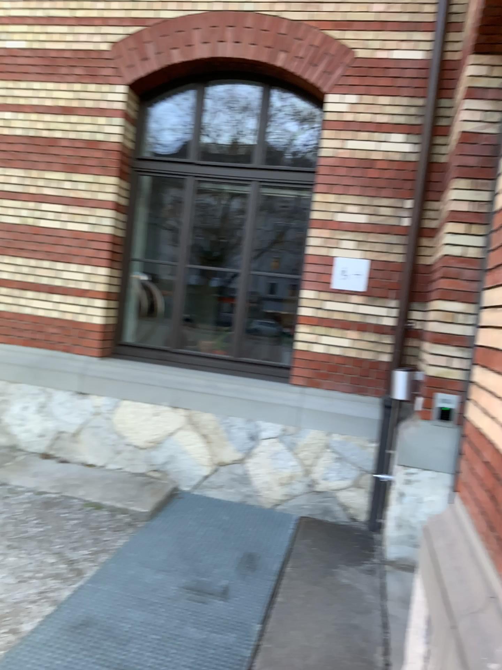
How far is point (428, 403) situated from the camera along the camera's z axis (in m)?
3.68

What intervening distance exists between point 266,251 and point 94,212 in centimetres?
154

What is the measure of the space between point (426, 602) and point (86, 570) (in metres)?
2.16

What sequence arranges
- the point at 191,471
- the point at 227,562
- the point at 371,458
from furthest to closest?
the point at 191,471 > the point at 371,458 > the point at 227,562

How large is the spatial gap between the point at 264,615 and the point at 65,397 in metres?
2.61

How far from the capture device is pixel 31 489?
13.6ft

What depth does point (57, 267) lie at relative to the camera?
481 centimetres

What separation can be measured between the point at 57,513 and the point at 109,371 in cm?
129

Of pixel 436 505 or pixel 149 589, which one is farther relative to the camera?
pixel 436 505

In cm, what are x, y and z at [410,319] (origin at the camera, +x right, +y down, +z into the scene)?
(113, -6, 394)

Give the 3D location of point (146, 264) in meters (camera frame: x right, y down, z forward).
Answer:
(-0.92, -0.56, 4.97)

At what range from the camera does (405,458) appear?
3.66 metres

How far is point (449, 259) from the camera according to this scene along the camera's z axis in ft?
11.6

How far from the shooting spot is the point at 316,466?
4418 mm

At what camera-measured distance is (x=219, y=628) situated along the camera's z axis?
280 centimetres

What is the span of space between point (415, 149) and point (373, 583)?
10.1 ft

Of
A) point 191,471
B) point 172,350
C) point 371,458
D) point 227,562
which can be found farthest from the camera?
point 172,350

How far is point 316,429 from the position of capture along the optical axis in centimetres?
441

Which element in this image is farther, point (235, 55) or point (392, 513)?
point (235, 55)

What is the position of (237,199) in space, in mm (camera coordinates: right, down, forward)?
(-106, -1120, 4863)

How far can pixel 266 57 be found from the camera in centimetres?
453

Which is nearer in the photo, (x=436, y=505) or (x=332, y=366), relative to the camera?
(x=436, y=505)

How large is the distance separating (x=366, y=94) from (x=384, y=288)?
1526 mm
